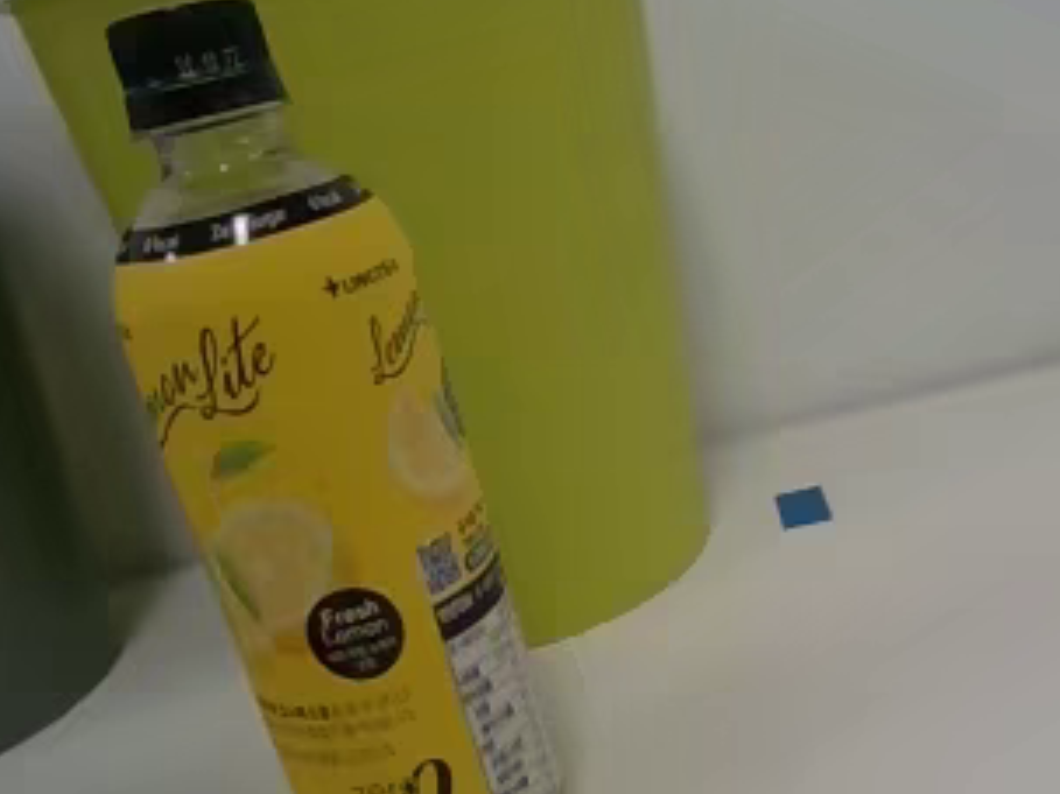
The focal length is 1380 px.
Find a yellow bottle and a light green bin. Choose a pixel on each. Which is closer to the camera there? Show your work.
Yellow bottle: at (334, 512), depth: about 28.3 cm
Light green bin: at (481, 201), depth: about 40.0 cm
Depths: 28.3 < 40.0
Closer to the camera: yellow bottle
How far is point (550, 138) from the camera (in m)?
0.407
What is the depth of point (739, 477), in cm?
57.8
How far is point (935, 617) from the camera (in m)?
0.424
